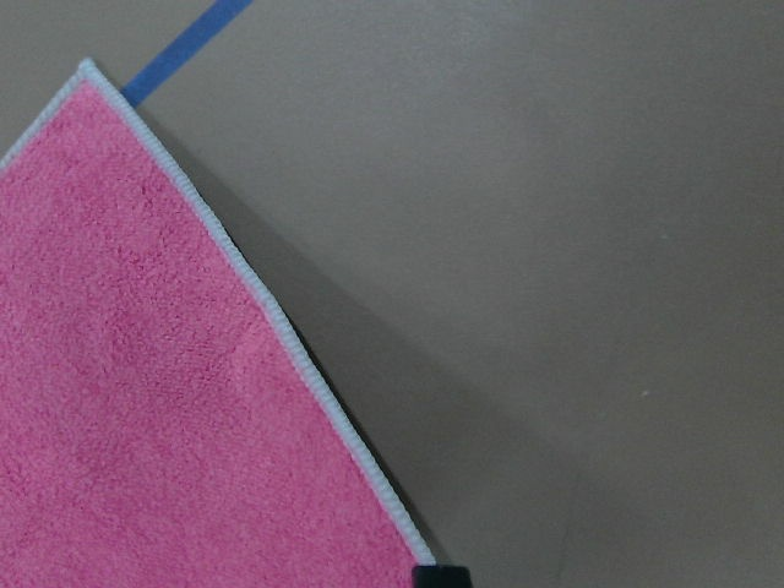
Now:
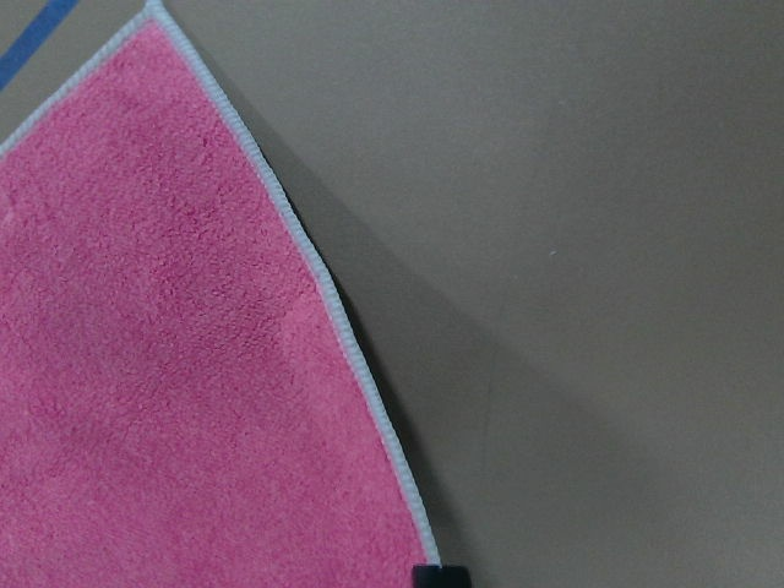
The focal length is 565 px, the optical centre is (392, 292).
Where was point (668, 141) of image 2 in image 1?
[738, 269]
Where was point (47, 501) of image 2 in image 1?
out of view
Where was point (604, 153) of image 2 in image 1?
[670, 278]
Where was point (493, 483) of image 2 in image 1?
out of view
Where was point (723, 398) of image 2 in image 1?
out of view
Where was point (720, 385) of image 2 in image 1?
out of view
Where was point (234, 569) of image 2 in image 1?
out of view
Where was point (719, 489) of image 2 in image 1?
out of view
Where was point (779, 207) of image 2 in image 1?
out of view
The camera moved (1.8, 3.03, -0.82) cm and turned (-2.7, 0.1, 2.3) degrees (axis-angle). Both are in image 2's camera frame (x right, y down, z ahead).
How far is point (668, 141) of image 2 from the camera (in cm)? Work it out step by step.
In image 1: (738, 269)
Lens distortion: small
Corrected for the turn = (738, 269) rotated by (2.7, -0.1, -2.3) degrees = (736, 228)
Parallax in y = 228 - 141 = 87 px
Pixels from centre = 228 - 292 = -64 px
Depth = (focal length * move down - pixels from centre * move ahead) / parallax = (565 * 3.03 - (-64) * (-0.82)) / 87 = (1711.95 - 52.48) / 87 = 1659.47 / 87 = 19.1 cm
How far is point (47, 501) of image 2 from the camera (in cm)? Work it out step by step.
In image 1: out of view, so can't triangulate
Depth by eye: about 23.5 cm
